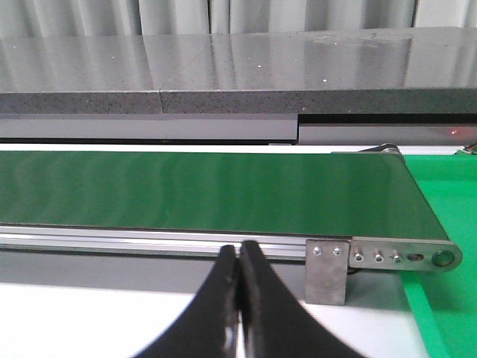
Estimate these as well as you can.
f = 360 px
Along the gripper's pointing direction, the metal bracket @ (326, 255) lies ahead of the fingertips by 14 centimetres.
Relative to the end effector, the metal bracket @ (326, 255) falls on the right.
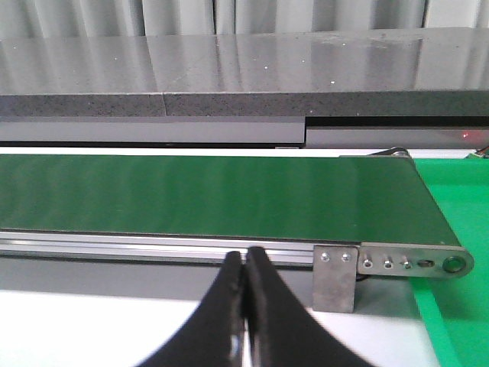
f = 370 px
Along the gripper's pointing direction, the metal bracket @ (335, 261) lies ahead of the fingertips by 14 centimetres.
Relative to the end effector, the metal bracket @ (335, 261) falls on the right.
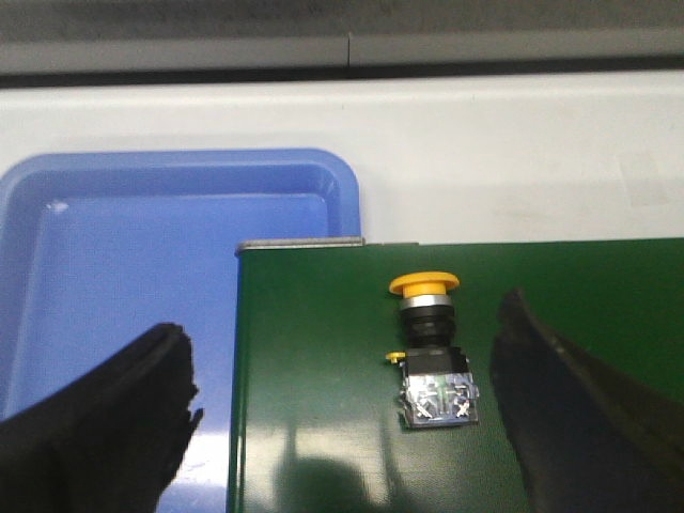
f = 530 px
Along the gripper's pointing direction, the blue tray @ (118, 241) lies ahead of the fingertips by 26 centimetres.
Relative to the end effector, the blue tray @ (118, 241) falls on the left.
